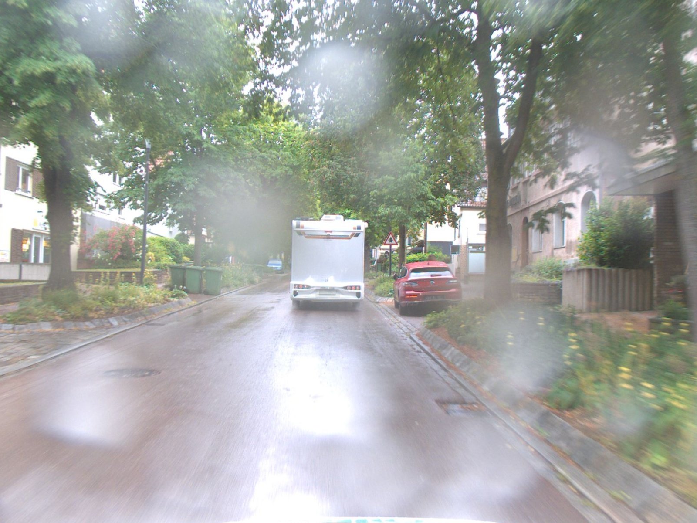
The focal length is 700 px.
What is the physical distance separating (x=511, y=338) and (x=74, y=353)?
7.05 m

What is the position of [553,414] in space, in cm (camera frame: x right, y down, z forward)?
(197, 140, 683)

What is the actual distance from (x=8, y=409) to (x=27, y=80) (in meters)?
7.24

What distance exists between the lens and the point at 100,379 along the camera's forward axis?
890 cm

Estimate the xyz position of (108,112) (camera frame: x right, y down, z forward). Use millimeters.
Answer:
(-6737, -3977, 19559)

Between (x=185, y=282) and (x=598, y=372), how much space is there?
77.9 ft

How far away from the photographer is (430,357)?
454 inches

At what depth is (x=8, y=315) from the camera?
1582 centimetres

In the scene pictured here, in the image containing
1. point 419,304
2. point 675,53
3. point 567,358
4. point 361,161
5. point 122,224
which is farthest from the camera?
point 122,224

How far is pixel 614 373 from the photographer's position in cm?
641

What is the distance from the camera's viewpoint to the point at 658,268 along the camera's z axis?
19233 millimetres

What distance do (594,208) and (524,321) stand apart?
16.7 m

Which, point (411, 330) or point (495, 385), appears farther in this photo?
point (411, 330)

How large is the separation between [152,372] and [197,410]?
2.66 metres

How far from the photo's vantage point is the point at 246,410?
23.7ft

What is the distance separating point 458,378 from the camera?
9691 millimetres

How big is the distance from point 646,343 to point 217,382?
4938 mm

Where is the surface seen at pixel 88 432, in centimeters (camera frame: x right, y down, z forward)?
(-235, 147, 632)

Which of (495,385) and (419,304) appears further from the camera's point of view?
(419,304)

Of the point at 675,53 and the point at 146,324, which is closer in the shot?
the point at 675,53

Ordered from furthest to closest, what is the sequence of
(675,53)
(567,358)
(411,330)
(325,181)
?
(325,181), (411,330), (567,358), (675,53)

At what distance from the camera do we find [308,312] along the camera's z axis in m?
20.7

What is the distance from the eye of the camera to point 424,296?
19.7m
